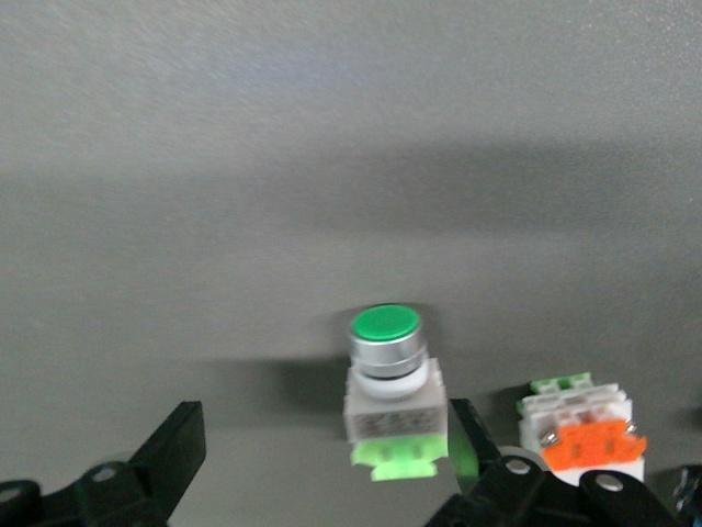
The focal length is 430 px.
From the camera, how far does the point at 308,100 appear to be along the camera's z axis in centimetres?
14.1

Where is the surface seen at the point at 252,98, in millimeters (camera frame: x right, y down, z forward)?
(-34, -57, 142)

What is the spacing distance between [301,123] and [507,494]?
0.123 m

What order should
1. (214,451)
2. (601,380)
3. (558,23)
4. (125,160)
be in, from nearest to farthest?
(558,23) → (125,160) → (601,380) → (214,451)

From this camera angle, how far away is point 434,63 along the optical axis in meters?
0.135

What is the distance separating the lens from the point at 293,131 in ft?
0.475

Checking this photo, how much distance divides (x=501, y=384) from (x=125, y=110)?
17.8 cm

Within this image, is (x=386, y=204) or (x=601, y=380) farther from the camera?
(x=601, y=380)

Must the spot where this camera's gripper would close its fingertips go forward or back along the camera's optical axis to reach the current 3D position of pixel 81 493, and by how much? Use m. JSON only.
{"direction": "back", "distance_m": 0.066}

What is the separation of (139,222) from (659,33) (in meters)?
0.185

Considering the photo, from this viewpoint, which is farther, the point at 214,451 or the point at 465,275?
the point at 214,451

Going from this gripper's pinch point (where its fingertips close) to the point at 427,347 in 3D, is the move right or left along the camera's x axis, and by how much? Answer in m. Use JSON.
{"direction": "right", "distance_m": 0.040}

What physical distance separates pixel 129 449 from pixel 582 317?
0.210m

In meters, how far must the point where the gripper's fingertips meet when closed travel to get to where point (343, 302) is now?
0.049

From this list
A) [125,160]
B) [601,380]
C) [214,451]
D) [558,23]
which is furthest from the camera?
[214,451]

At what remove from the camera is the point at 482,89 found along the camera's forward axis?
13.8 cm

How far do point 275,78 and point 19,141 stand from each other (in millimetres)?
96

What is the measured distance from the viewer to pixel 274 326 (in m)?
0.173

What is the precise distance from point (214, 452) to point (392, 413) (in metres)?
0.098

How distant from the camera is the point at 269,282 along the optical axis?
0.545 ft

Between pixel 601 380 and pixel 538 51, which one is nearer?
pixel 538 51

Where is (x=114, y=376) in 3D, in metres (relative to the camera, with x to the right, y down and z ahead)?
(-0.105, 0.047, 0.185)

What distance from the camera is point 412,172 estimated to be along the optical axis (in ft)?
0.487

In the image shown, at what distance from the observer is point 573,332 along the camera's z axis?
0.551 feet

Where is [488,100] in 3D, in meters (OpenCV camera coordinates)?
(0.044, -0.055, 0.139)

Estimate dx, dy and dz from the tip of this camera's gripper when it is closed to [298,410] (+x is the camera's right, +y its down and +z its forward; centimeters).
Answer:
(-1.4, 0.0, 2.3)

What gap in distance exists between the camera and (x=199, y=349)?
7.02 inches
